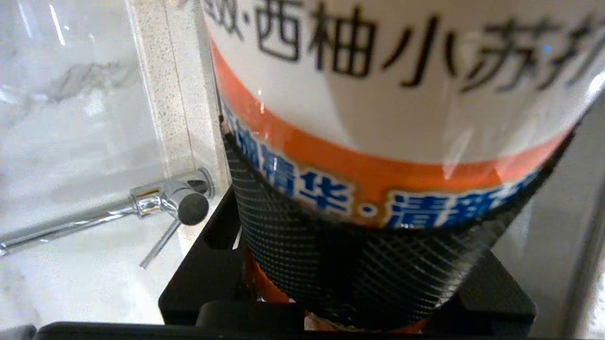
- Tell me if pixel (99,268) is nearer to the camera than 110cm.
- yes
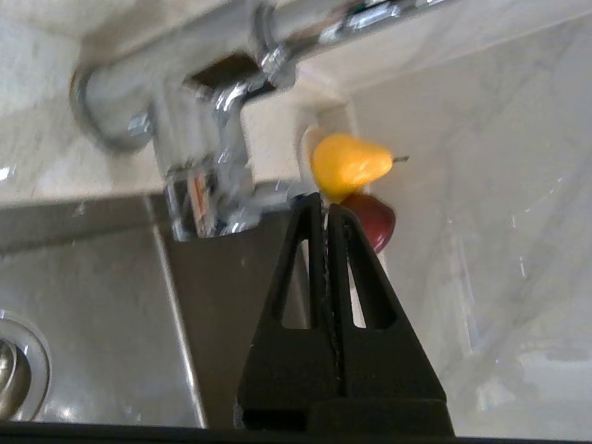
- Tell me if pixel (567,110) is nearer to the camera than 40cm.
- no
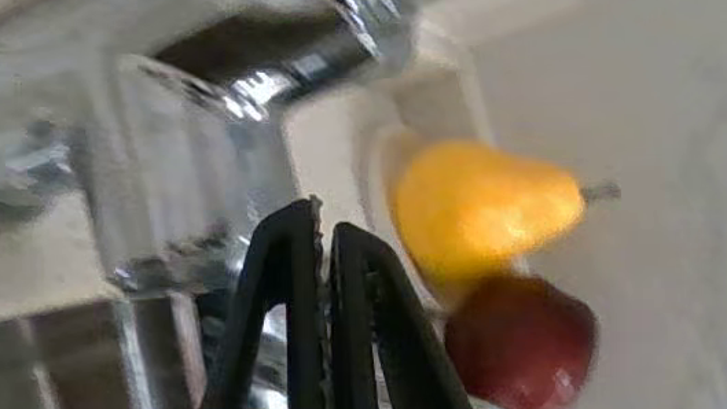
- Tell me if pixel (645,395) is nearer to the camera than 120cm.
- yes
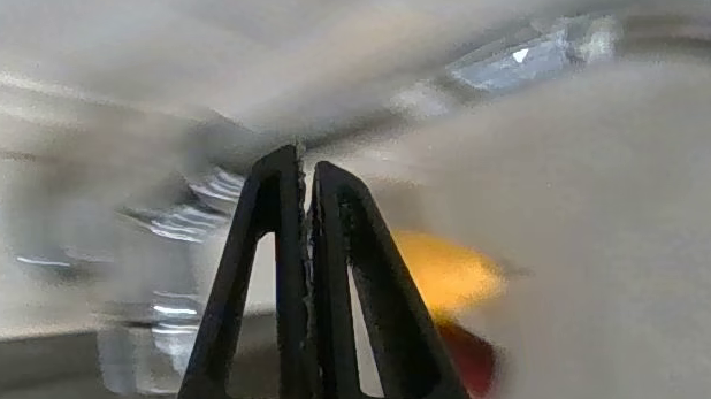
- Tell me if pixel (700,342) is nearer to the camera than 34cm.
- no
